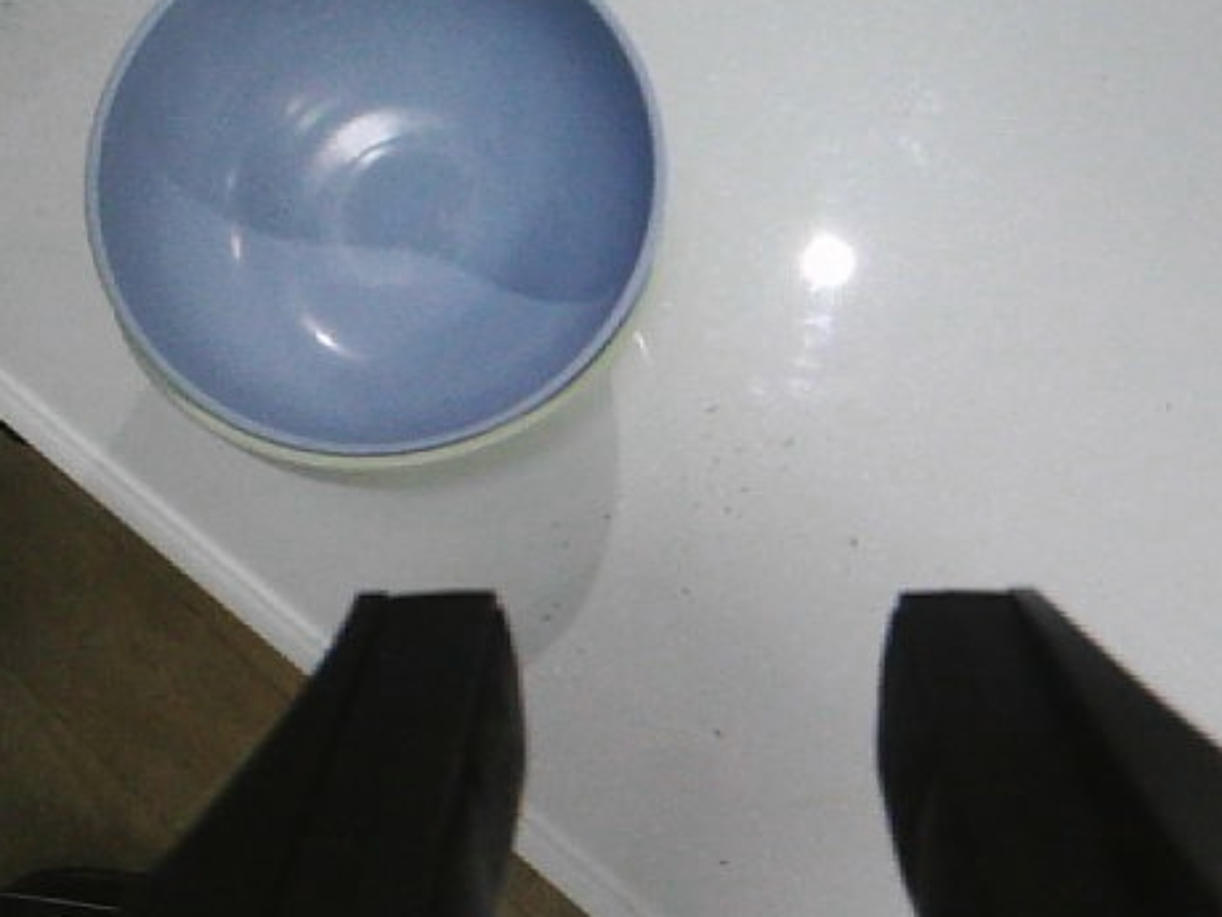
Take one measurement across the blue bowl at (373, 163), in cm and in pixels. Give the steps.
Physical size ≈ 13.4 cm
Opposite edges: (88, 183), (660, 183)
Size in the image = 660 - 88 = 572 px
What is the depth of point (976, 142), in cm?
41.4
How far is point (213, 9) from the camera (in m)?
0.32
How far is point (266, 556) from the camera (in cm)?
34.4
